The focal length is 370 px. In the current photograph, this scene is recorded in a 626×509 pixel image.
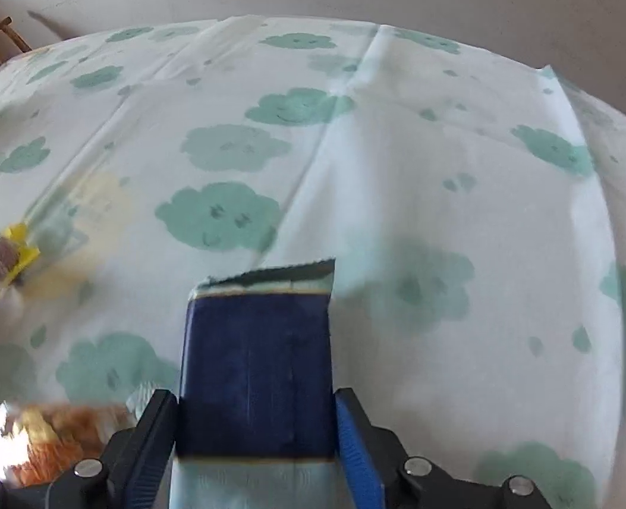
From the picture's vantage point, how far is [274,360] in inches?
4.32

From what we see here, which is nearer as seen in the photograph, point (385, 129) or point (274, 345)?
point (274, 345)

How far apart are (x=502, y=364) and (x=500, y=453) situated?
0.035 m

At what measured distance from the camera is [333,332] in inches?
5.39

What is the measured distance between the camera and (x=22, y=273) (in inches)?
6.25

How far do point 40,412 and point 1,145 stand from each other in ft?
0.991

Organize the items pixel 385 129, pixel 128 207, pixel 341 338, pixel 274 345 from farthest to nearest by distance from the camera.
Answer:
pixel 385 129
pixel 128 207
pixel 341 338
pixel 274 345

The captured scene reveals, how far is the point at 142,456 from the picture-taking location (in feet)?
0.224

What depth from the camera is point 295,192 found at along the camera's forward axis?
0.178m

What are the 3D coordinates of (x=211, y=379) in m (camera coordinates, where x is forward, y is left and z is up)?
(0.104, 0.031, -0.038)

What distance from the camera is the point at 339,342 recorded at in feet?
0.442

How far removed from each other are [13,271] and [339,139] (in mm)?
189

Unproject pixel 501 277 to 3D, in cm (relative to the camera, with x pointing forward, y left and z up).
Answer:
(15.0, -8.6, -0.8)

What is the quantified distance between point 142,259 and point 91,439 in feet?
0.287

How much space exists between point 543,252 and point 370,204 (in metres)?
0.092

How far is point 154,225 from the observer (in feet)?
0.562

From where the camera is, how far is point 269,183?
7.22 inches

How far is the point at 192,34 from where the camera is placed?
12.70 inches

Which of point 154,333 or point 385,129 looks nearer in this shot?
point 154,333

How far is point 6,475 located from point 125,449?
0.078m

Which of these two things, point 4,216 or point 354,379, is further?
point 4,216

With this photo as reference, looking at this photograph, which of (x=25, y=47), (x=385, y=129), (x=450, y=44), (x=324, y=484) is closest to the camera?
(x=324, y=484)

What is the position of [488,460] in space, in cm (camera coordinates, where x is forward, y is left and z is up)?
(10.7, -6.8, -7.1)
